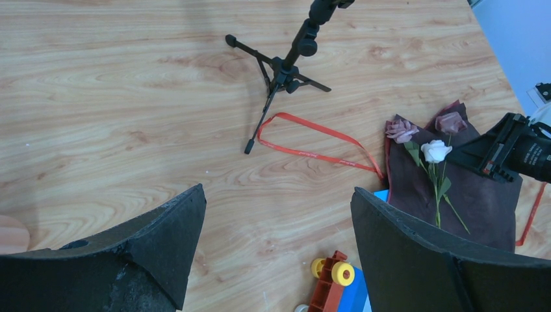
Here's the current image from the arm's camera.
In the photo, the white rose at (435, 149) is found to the right of the gripper.
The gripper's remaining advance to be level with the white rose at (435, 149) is 23.3 cm.
